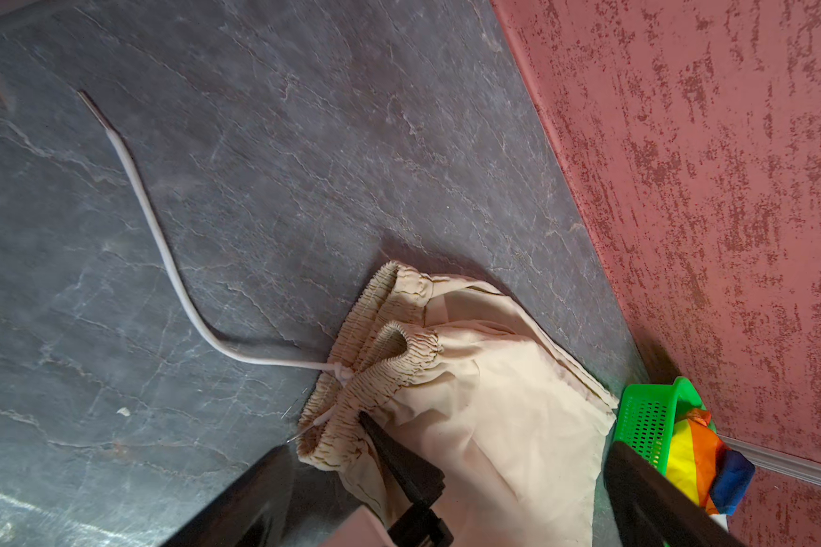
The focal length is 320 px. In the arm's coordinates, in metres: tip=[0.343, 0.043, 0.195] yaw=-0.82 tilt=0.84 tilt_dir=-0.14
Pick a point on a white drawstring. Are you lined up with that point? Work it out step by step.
White drawstring: at (343, 373)
Going straight down, the gripper lands at: (279, 358)
Offset right in the image ~ 0.044 m
Offset up in the image ~ -0.016 m
Image right, in the arm's axes = (cos(yaw), sin(yaw)) = (cos(-0.82), sin(-0.82)) = (0.682, -0.731)
Image up, in the arm's axes = (-sin(yaw), cos(yaw)) = (0.731, 0.682)
Move = offset right * image right + offset up * image up = 0.044 * (0.682, -0.731) + (-0.016) * (0.731, 0.682) = (0.018, -0.043) m
Target = tip + move = (0.343, 0.043) + (0.018, -0.043) = (0.361, 0.000) m
Length of the move = sqrt(0.018**2 + (-0.043)**2) = 0.047 m
Lined up (within 0.02 m)? 0.047 >= 0.02, so no
